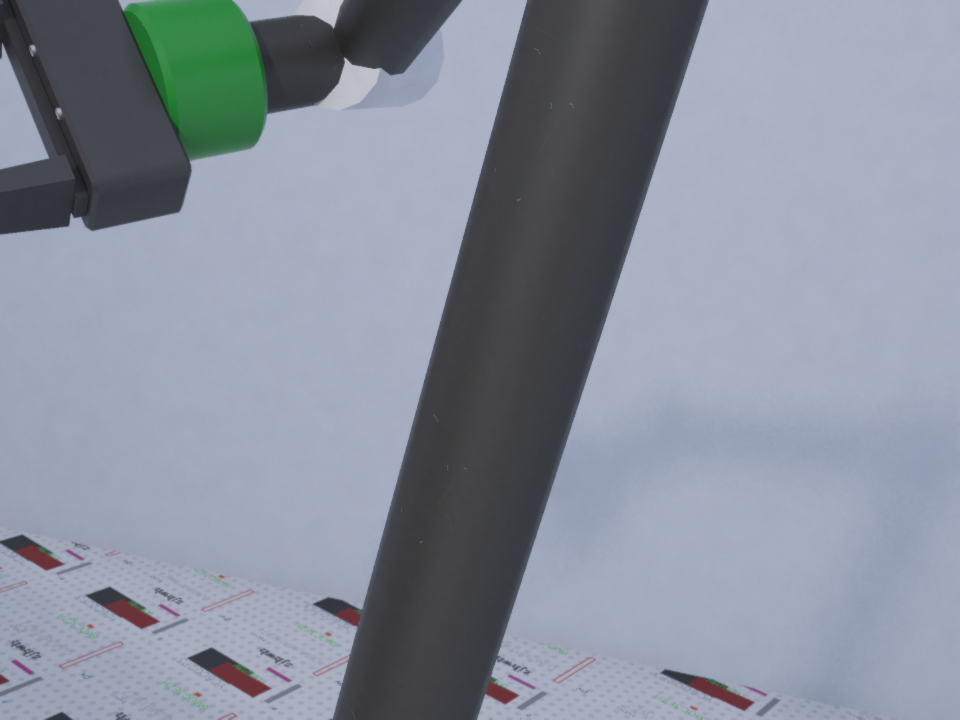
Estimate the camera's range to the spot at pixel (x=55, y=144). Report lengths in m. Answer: 0.5m
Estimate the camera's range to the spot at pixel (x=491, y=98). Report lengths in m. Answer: 2.3m
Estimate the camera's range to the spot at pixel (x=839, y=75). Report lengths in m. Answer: 2.1m
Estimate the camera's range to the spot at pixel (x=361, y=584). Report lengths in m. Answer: 2.6m
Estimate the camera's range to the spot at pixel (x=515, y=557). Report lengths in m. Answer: 0.3m
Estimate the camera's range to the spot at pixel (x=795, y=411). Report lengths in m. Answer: 2.3m
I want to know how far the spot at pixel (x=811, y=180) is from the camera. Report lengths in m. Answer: 2.2m
